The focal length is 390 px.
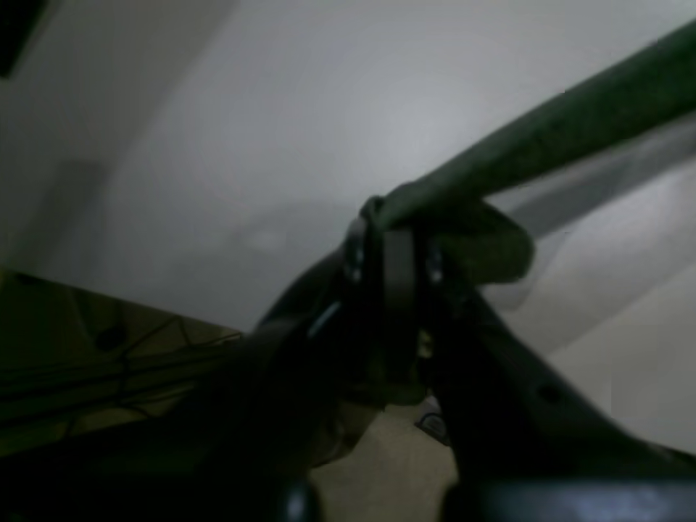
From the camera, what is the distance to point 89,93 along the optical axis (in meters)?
0.328

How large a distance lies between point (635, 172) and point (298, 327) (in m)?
0.196

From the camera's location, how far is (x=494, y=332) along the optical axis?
7.2cm

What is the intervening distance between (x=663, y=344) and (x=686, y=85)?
11.9 cm

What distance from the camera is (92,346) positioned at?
3.648ft

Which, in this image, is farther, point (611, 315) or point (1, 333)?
point (1, 333)

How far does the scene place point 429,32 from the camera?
0.746ft

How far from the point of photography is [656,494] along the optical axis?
0.038 meters

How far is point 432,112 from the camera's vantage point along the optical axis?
0.224 meters

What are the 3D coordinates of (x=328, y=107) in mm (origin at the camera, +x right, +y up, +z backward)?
(-12, 96, -250)

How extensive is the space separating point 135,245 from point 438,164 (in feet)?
0.732

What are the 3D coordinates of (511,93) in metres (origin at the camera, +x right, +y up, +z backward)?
(0.090, 0.092, -0.208)

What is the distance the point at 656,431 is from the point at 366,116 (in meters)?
0.226

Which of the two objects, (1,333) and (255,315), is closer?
(255,315)

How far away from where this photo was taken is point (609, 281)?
185 mm

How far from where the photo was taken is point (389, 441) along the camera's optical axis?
0.912m

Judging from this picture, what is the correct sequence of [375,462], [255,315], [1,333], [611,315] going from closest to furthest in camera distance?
[611,315] → [255,315] → [375,462] → [1,333]

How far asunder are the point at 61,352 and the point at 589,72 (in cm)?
137.0

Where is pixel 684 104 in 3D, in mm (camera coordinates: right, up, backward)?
(116, 54, -124)

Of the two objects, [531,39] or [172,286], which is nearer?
[531,39]

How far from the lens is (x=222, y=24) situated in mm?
285

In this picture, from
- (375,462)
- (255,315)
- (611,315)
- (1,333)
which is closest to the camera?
(611,315)

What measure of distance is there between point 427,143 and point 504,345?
0.177m
